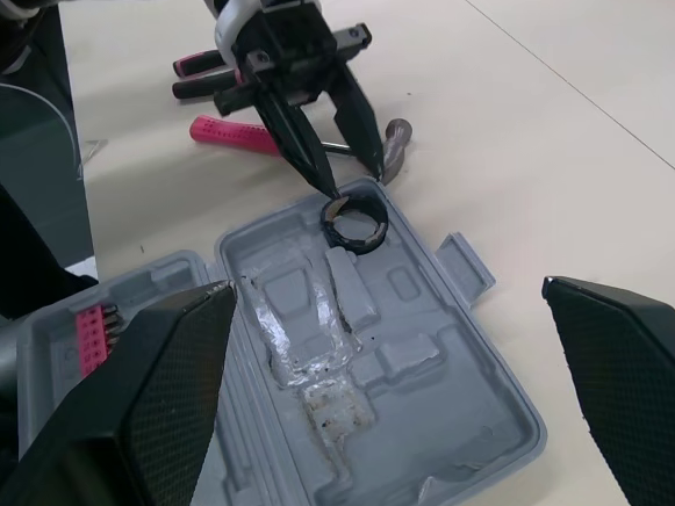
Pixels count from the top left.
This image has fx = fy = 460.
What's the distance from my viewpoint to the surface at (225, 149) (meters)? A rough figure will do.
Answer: 0.38 m.
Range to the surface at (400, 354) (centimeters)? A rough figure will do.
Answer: It's 25 cm away.
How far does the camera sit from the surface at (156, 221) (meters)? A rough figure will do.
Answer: Somewhere near 0.34 m.
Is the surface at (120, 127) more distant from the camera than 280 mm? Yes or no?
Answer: Yes
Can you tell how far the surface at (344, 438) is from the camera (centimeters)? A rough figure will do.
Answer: 23 cm or so.
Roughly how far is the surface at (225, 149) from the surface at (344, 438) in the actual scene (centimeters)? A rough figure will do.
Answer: It comes to 25 cm.
